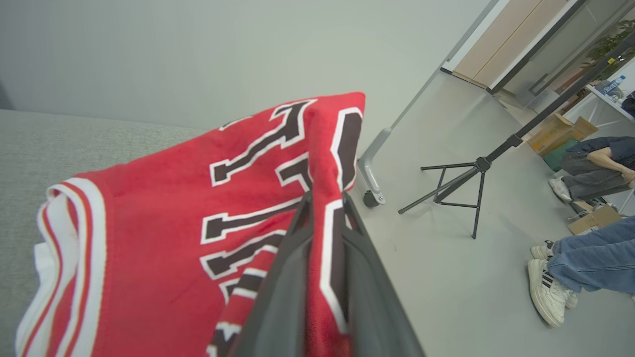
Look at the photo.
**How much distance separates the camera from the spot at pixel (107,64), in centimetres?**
44.1 centimetres.

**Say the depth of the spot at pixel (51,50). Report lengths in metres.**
Estimated at 0.394 metres.

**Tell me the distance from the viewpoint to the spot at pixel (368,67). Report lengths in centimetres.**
64.2 centimetres or so.

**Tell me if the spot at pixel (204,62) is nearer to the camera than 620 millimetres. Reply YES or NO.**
YES

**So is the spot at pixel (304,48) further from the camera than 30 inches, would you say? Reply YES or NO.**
NO

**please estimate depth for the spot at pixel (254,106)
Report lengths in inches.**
It's 23.9 inches away.

